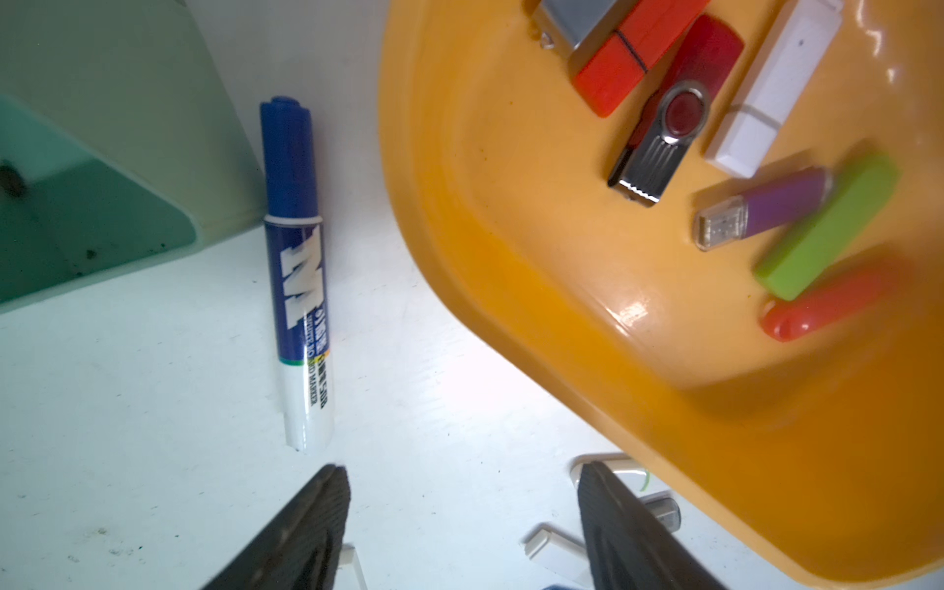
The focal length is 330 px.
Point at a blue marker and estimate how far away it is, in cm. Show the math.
Pixel: (293, 222)
Endpoints: (284, 97), (309, 451)
Apparent size = √((309 − 284)² + (451 − 97)²) = 355 px
Real size ≈ 12.5 cm
Distance = focal length × real size / apparent size = 330 × 12.5 / 355 = 11.6 cm
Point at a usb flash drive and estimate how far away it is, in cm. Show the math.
Pixel: (781, 201)
Endpoints: (755, 188), (770, 228)
Apparent size = √((770 − 755)² + (228 − 188)²) = 43 px
Real size ≈ 1.6 cm
Distance = focal length × real size / apparent size = 330 × 1.6 / 43 = 12.3 cm
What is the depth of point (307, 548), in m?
0.073
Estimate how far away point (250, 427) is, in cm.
15.6
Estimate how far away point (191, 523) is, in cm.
17.4
